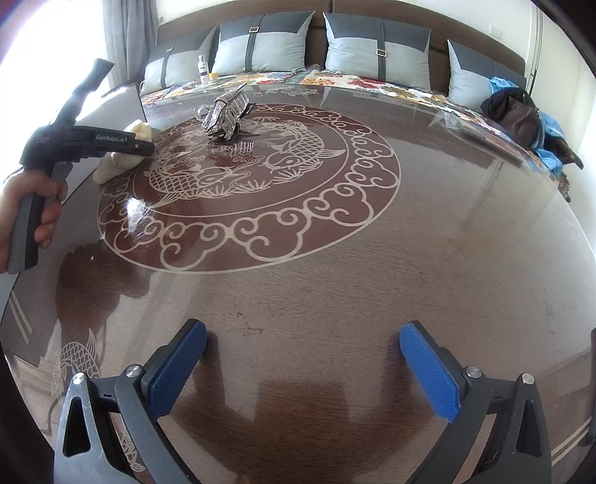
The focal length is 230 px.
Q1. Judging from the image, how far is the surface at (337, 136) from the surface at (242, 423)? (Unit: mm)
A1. 278 millimeters

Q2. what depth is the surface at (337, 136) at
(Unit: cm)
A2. 24.2 centimeters

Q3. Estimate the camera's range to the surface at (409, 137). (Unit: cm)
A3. 25.8 centimeters

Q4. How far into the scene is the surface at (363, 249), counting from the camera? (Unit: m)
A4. 0.144 meters

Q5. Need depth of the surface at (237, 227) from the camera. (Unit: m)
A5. 0.156 meters

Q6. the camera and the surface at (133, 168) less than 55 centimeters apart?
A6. Yes

